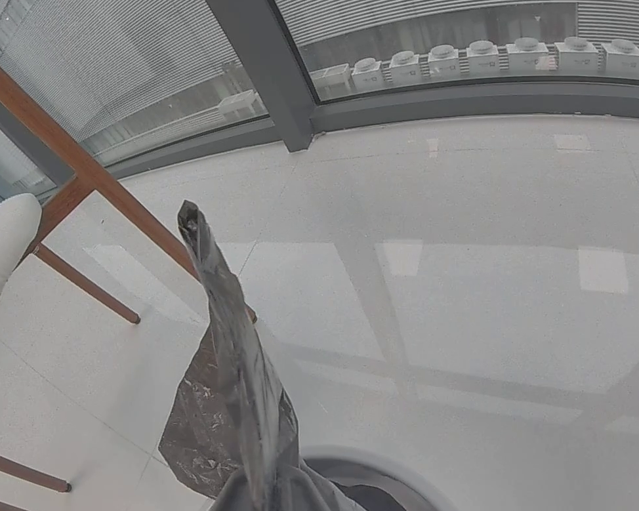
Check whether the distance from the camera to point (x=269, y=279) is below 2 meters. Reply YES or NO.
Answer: YES
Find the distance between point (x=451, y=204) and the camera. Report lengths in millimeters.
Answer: 653 millimeters
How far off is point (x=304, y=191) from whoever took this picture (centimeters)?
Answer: 85.4 centimeters
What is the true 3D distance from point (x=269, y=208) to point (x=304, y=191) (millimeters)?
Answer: 100 millimeters
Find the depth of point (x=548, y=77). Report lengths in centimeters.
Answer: 71.2 centimeters
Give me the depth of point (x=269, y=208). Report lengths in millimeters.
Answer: 865 millimeters
